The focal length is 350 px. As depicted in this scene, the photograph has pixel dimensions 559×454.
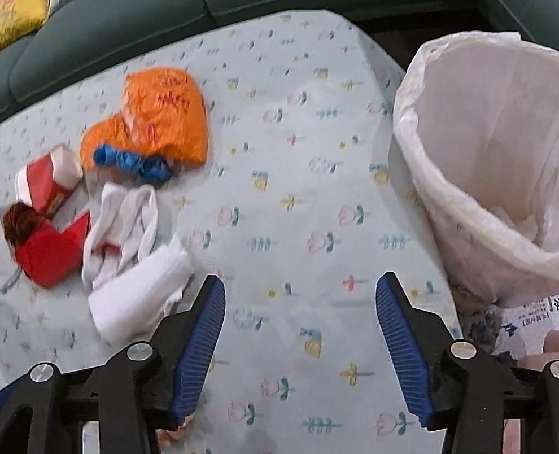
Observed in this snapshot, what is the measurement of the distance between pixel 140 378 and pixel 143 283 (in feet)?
0.598

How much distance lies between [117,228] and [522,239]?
0.315 meters

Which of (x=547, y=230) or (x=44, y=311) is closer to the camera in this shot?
(x=44, y=311)

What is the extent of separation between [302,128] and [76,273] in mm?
260

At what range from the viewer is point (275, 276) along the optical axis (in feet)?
0.832

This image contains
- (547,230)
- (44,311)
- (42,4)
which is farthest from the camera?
(42,4)

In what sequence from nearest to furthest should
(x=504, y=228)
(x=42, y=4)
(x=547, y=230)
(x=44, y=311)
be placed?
(x=504, y=228) < (x=44, y=311) < (x=547, y=230) < (x=42, y=4)

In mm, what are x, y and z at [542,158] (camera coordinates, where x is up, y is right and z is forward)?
(77, 321, 335)

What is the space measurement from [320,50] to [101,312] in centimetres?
33.9

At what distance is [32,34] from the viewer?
0.894m

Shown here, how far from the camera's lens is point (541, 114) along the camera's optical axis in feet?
1.005

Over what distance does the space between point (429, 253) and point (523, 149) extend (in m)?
0.262

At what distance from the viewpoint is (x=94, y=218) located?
1.071ft

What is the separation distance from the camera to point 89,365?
0.255 meters

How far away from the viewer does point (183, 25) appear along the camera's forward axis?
73.0cm

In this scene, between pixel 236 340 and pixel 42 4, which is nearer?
pixel 236 340

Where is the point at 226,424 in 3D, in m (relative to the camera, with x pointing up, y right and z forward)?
(-0.137, -0.038, 0.214)

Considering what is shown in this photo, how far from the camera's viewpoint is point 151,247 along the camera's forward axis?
0.283 meters

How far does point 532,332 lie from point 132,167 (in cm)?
53.2

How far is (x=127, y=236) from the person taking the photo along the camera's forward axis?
293 mm

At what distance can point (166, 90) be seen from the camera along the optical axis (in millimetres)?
320

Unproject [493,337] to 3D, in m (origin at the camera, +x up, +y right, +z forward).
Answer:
(-0.155, 0.283, 0.390)
